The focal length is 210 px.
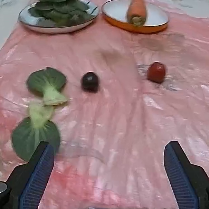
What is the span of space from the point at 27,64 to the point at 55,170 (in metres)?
0.194

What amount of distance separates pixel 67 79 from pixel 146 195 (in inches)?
7.91

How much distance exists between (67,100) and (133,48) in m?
0.182

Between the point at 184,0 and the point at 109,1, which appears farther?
the point at 184,0

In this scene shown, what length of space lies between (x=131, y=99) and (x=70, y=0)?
0.253m

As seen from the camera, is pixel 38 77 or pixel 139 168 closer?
pixel 139 168

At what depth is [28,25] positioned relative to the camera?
0.411 meters

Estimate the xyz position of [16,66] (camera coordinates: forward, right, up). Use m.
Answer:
(0.331, -0.149, 0.061)

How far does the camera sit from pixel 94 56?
363mm

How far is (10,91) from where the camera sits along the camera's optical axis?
0.940 feet

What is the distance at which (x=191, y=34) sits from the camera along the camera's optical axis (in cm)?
46.6

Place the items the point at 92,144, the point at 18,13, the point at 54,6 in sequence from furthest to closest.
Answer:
1. the point at 18,13
2. the point at 54,6
3. the point at 92,144

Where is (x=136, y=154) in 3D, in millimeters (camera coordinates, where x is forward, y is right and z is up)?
(253, 39, -62)

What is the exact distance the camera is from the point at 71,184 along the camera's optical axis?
0.219 m

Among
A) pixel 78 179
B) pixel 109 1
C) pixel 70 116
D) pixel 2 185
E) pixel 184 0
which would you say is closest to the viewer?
pixel 2 185

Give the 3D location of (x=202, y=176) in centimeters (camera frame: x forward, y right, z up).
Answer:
(8.1, 4.2, -3.2)

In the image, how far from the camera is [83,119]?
0.908 feet

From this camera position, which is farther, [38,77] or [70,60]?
[70,60]

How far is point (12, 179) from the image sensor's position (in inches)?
3.29

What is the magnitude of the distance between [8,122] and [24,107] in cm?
3.1

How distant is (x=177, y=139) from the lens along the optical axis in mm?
270

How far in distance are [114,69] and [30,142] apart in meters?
0.184

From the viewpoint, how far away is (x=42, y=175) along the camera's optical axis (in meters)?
0.099
